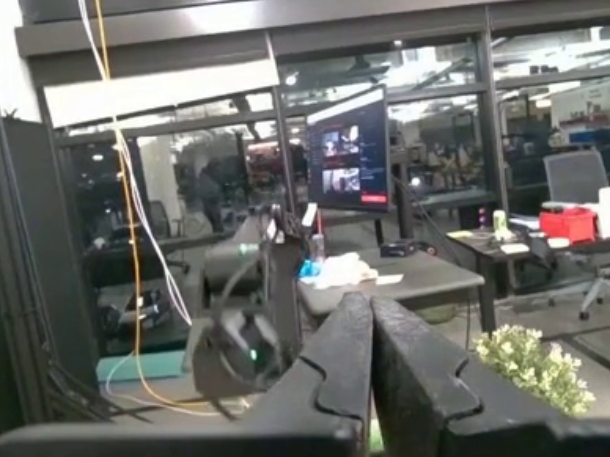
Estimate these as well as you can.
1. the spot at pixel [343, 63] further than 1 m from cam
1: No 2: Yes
2
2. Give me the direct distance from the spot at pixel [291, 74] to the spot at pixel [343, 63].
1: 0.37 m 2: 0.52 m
1
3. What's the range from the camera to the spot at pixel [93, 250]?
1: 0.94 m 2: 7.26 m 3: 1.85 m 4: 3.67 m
4
